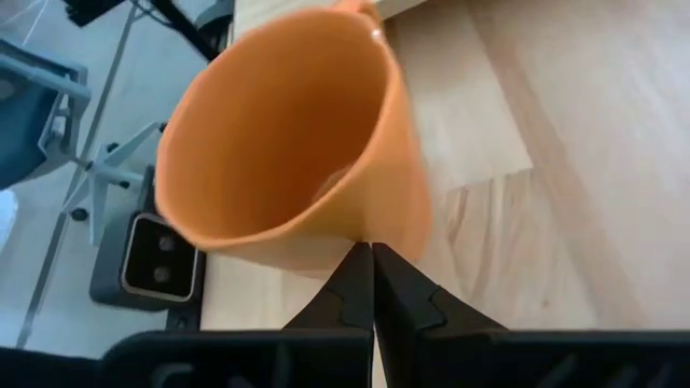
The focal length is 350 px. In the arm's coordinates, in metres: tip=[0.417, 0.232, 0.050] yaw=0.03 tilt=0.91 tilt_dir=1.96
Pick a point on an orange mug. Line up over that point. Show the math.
Orange mug: pixel (288, 162)
Spot straight below the gripper: (376, 255)
Error right in the image ≈ -0.043 m
Error up in the image ≈ 0.051 m
Image right, in the arm's axes = (cos(yaw), sin(yaw)) = (cos(0.03), sin(0.03)) = (1.000, 0.030)
Image up, in the arm's axes = (-sin(yaw), cos(yaw)) = (-0.030, 1.000)
Move = error right * image right + error up * image up = -0.043 * (1.000, 0.030) + 0.051 * (-0.030, 1.000) = (-0.045, 0.050) m
New position = tip + move = (0.417, 0.232) + (-0.045, 0.050) = (0.372, 0.282) m
Distance to move = sqrt((-0.045)^2 + 0.050^2) = 0.067 m
Lined up to begin with (within 0.02 m)? 0.067 >= 0.02, so no
